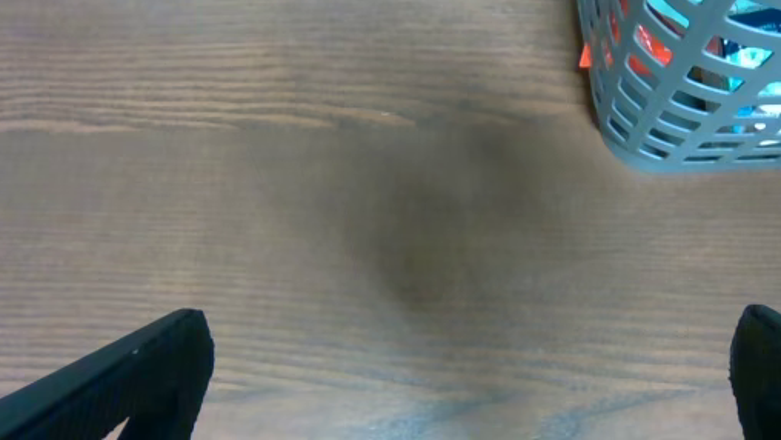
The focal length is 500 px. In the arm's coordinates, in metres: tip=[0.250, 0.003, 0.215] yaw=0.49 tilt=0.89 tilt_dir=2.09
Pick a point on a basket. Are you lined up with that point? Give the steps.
Basket: at (761, 48)
Going straight down, the gripper lands at: (455, 379)
Offset right in the image ≈ 0.115 m
Offset up in the image ≈ 0.107 m
Image right, in the arm's axes = (cos(yaw), sin(yaw)) = (cos(0.49), sin(0.49)) = (0.882, 0.471)
Image up, in the arm's axes = (-sin(yaw), cos(yaw)) = (-0.471, 0.882)
Move = offset right × image right + offset up × image up = 0.115 × (0.882, 0.471) + 0.107 × (-0.471, 0.882) = (0.051, 0.149) m
Target = tip + move = (0.250, 0.003) + (0.051, 0.149) = (0.301, 0.152) m
Length of the move = √(0.051² + 0.149²) = 0.157 m
Lined up (within 0.02 m)? 0.157 ≥ 0.02, so no
